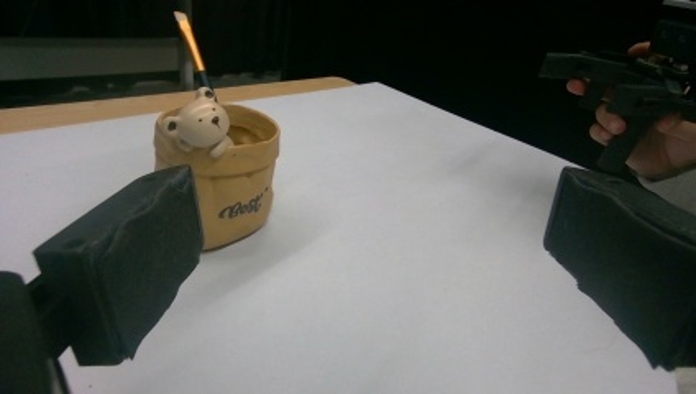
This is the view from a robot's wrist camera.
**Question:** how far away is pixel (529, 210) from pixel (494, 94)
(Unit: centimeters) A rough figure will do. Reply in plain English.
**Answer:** About 73cm apart.

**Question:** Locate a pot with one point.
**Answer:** (222, 186)

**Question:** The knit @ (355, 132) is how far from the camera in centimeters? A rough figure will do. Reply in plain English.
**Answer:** I'd need a view that shows the knit, and this one doesn't.

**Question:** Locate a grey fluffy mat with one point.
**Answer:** There isn't a grey fluffy mat in this view.

